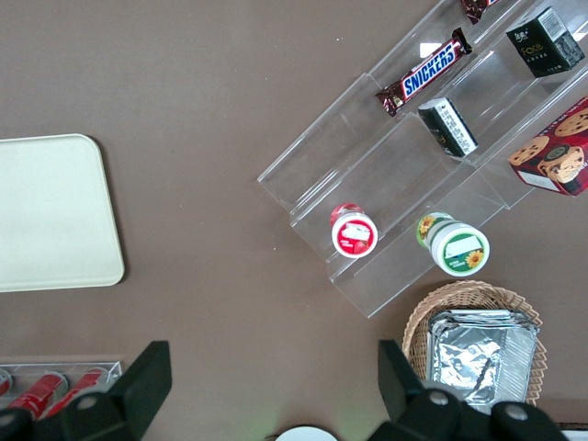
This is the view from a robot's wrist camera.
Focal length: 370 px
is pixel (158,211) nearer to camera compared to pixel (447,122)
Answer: No
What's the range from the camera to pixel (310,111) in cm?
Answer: 55.2 centimeters
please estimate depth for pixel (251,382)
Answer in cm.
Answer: 67.1 centimeters
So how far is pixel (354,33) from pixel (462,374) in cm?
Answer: 54.9 centimeters
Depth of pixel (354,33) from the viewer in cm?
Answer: 52.5 centimeters
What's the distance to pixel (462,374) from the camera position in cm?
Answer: 58.5 centimeters
